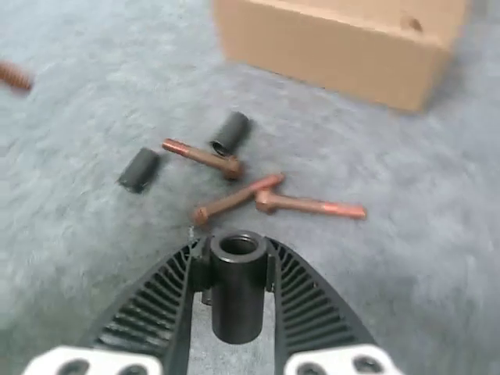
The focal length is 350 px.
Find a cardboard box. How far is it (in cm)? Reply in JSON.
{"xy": [380, 51], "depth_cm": 24.7}
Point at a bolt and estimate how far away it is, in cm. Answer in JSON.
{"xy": [231, 168], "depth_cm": 26.0}
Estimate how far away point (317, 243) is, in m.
0.241
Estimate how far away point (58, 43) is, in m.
0.388
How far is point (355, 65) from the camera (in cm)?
26.8
